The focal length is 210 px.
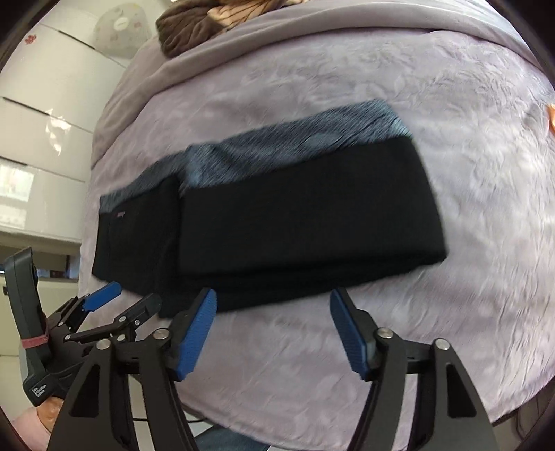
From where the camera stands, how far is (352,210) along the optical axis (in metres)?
0.148

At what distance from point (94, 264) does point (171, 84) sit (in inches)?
16.95

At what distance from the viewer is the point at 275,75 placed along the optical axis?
23.0 cm

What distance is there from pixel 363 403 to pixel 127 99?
71.3cm

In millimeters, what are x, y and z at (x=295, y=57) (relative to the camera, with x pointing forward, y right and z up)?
(222, 31, 253)

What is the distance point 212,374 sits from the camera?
0.205 meters

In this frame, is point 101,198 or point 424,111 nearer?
point 424,111

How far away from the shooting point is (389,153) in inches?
5.85

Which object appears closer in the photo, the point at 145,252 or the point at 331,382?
the point at 331,382

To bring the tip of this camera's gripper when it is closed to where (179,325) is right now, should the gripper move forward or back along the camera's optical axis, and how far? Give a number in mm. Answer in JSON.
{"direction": "back", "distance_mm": 48}

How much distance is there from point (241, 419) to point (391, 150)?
30.3 cm

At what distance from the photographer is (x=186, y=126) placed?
285 millimetres

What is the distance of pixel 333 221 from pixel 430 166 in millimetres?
124

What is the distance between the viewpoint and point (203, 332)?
3.64 inches

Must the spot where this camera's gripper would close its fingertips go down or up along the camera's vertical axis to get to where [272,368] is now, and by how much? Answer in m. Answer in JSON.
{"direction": "down", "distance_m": 0.093}

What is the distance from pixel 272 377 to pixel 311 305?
0.281 feet

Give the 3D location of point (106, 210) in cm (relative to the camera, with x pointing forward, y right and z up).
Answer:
(35.8, -36.0, 5.8)

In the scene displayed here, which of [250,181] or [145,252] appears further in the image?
[145,252]

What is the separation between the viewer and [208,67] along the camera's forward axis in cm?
29.6

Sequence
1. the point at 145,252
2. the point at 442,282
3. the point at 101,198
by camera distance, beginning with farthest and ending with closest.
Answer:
the point at 101,198, the point at 145,252, the point at 442,282

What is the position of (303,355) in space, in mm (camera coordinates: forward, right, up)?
(175, 28, -110)

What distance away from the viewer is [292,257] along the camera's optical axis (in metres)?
0.152

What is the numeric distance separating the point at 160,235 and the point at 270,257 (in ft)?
0.584

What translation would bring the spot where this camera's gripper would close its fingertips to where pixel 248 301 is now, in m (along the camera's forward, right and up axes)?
(0.057, -0.023, -0.021)

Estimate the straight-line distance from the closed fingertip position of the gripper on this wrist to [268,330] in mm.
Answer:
83

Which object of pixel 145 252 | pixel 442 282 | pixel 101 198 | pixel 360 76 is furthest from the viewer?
pixel 101 198

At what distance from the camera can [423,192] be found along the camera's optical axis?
12.8cm
